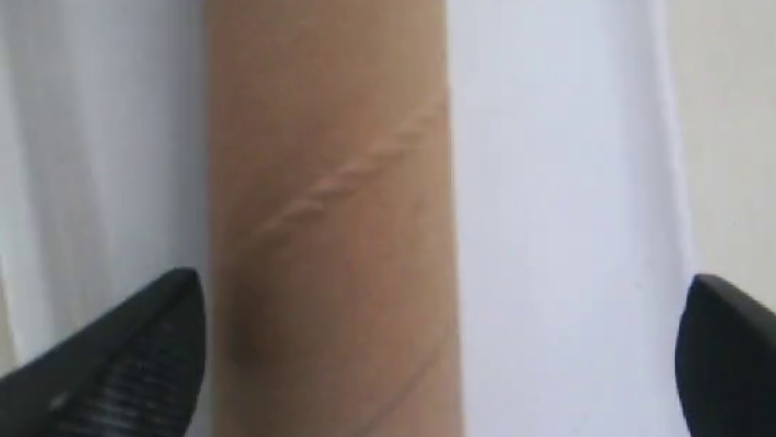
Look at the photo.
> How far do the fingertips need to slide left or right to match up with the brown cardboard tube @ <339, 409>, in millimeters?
left: 20
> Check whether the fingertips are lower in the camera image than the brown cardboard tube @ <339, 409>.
no
